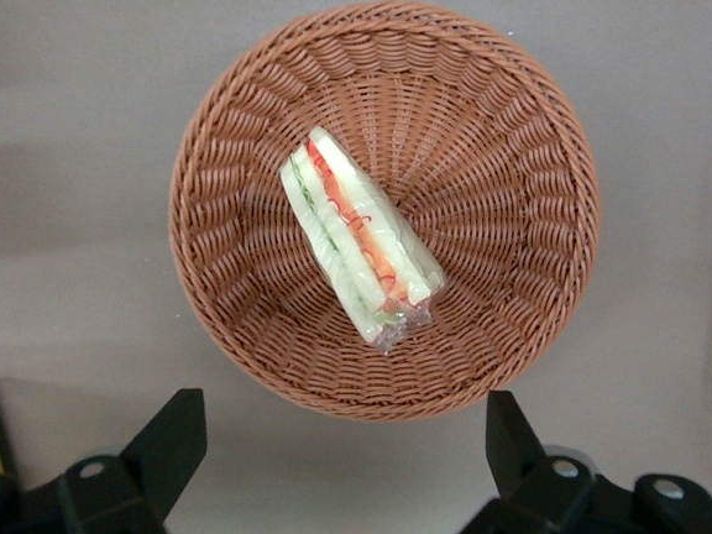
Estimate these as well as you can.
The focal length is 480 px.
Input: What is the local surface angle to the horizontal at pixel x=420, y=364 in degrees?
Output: 56 deg.
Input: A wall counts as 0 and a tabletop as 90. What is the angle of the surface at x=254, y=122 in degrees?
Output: 27 deg.
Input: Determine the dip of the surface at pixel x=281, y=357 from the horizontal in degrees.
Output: 59 deg.
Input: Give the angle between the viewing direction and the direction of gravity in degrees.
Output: 18 deg.
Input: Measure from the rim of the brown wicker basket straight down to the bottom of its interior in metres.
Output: 0.04 m.
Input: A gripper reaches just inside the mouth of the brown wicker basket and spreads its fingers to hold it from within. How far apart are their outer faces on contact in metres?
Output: 0.27 m.
